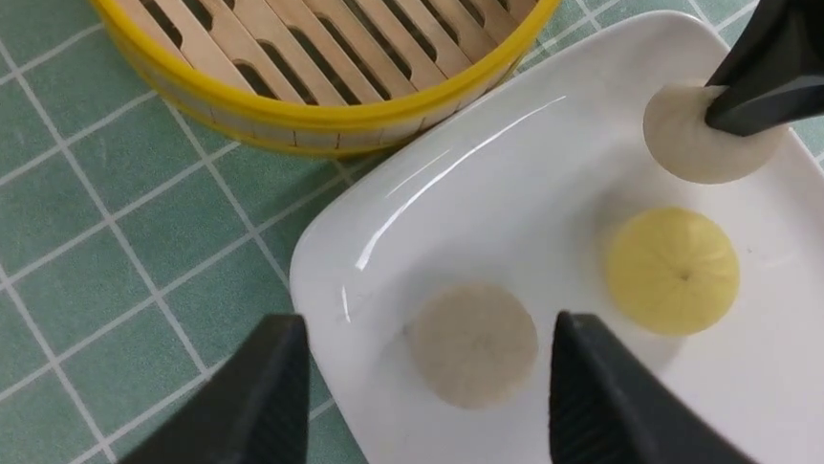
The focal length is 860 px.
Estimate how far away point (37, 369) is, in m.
0.36
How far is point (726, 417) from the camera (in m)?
0.38
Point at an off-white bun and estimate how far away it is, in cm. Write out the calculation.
Position in the image: (710, 156)
Edge pixels: (650, 100), (758, 169)
Size in the image = √((758 − 650)² + (169 − 100)²) = 128 px
Actual size ≈ 5.3 cm
Depth = focal length × actual size ÷ size in the image = 860 × 5.3 ÷ 128 = 35.6 cm
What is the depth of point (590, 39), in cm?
39.4
